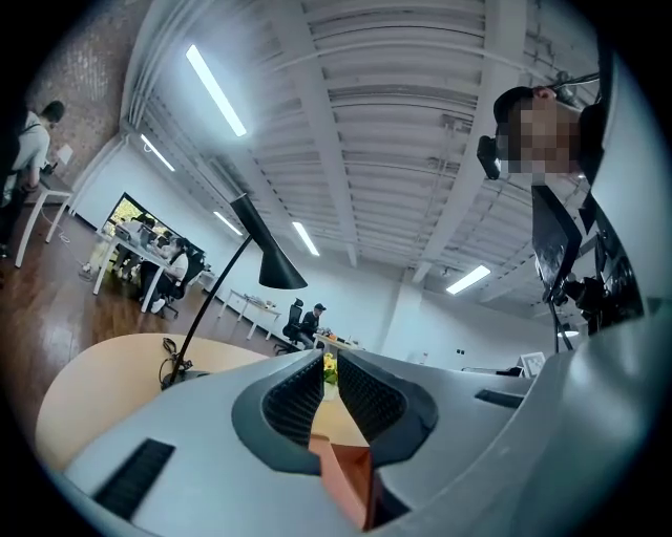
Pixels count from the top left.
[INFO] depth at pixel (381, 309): 3.55 metres
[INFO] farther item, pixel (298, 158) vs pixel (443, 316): Pixel (443, 316)
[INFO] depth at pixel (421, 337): 3.19 metres
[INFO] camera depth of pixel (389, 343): 3.13 metres
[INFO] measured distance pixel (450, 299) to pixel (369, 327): 2.18 metres
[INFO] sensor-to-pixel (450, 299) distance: 3.41 metres
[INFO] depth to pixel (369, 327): 3.46 metres
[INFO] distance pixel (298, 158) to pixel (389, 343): 3.68 metres
